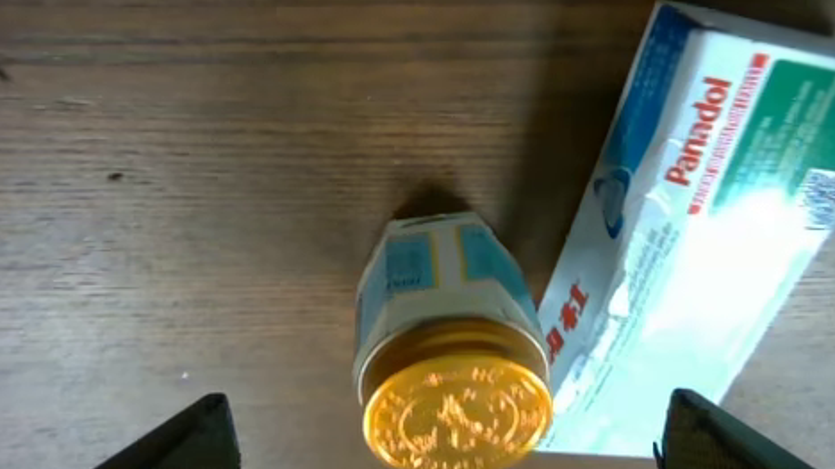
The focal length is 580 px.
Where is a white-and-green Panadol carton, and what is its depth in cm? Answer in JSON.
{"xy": [764, 109], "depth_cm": 11.0}
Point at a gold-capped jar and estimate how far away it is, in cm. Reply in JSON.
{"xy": [450, 361], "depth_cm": 9.7}
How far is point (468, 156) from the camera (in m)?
0.142
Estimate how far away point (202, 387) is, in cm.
17.4
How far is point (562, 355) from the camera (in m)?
0.147
